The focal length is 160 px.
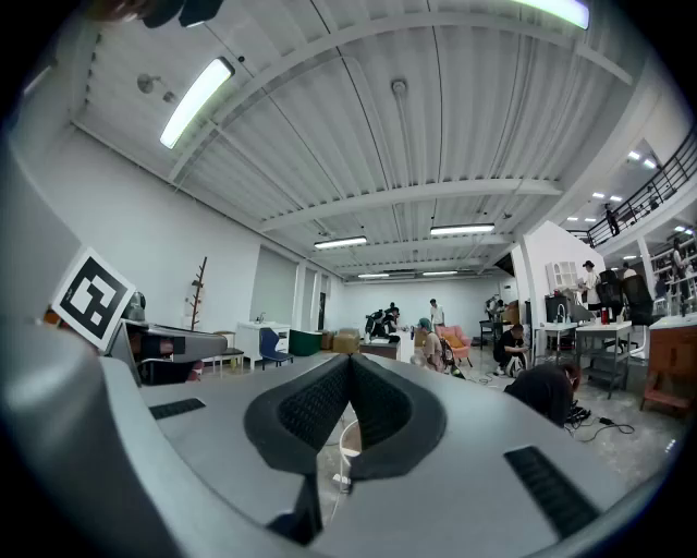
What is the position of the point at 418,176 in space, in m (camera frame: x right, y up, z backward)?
(0.897, 1.313, -1.919)

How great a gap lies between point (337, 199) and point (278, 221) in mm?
1250

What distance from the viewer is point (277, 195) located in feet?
7.879

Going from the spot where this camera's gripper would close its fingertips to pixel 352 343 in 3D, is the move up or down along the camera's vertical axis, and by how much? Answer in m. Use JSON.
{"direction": "down", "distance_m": 1.881}

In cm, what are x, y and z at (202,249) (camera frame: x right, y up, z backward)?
(-254.3, 43.9, -223.9)

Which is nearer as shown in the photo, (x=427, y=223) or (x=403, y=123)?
(x=403, y=123)

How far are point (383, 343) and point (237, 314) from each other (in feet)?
8.937

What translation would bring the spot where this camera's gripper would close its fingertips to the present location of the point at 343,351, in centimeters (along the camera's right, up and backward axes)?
(-20.6, -210.6, -429.1)

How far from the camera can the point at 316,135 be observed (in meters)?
1.436

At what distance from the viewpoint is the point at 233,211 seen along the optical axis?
2.586 metres

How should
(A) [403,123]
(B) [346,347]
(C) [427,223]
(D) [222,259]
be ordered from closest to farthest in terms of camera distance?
(A) [403,123] → (D) [222,259] → (C) [427,223] → (B) [346,347]

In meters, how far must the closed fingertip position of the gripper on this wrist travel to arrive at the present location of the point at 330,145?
2.105

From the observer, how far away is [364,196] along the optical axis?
232.4 centimetres

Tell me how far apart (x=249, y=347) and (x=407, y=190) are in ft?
11.994

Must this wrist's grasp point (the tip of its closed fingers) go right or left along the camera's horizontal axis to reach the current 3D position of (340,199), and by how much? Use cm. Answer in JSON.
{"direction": "left", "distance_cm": 16.5}

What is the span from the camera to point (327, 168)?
1887 mm

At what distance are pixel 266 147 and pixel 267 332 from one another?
252.9 cm

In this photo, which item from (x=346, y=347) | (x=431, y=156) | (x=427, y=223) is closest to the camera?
(x=431, y=156)

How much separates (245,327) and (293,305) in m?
1.820

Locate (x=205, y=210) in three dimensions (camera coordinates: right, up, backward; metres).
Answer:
(-2.577, 1.129, -2.251)

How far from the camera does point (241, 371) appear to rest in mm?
2226

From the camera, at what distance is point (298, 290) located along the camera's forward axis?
462.3cm

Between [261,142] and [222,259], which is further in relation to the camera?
[222,259]

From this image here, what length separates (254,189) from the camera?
2205mm

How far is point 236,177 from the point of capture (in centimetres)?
191.8

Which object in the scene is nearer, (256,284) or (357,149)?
(357,149)

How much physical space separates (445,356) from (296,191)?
11.021 feet
